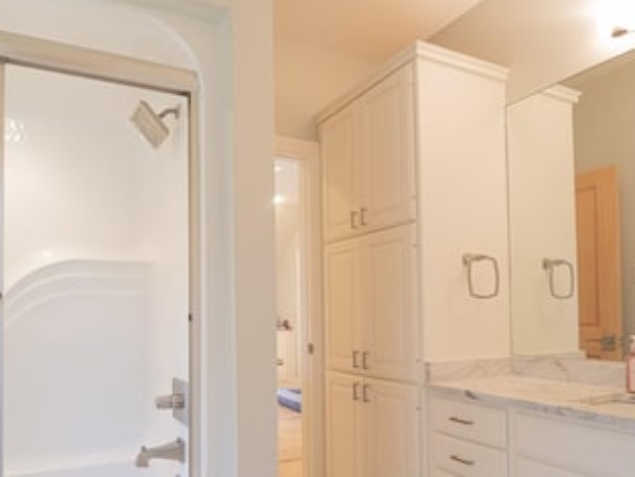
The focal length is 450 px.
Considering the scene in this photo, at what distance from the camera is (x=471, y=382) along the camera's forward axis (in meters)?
2.12

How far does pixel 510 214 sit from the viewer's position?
8.36 feet

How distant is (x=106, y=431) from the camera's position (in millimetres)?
2075

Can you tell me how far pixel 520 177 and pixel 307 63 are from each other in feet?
4.61

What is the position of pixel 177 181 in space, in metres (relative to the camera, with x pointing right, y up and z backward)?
(-0.57, 0.21, -1.74)

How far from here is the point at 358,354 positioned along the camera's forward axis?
2470mm

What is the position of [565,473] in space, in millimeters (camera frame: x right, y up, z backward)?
(806, -814, -1600)

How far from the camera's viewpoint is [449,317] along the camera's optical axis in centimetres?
224

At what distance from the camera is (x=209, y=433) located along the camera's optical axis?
54.6 inches

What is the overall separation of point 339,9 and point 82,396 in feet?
8.35

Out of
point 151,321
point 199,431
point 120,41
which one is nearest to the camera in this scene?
point 199,431

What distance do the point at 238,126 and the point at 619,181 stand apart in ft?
5.56

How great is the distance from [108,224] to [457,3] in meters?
2.28

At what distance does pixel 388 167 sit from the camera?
2.42 metres

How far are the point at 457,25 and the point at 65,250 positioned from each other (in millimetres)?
2578

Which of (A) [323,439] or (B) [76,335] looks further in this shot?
(A) [323,439]

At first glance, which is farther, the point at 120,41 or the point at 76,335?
the point at 76,335

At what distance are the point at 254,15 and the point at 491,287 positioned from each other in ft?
5.44

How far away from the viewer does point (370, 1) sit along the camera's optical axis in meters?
2.75

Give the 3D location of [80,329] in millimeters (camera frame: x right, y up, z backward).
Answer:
(-1276, -489, -2149)

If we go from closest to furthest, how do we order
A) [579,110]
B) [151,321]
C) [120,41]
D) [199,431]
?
[199,431] → [120,41] → [151,321] → [579,110]

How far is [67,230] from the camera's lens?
85.6 inches

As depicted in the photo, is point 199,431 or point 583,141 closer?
point 199,431
